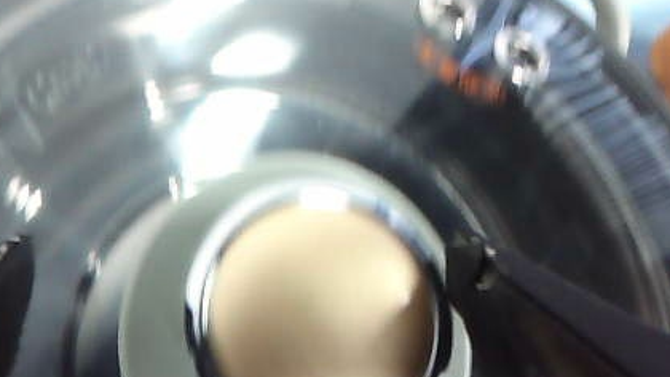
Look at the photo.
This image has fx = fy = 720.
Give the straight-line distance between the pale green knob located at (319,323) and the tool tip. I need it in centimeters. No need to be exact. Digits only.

2

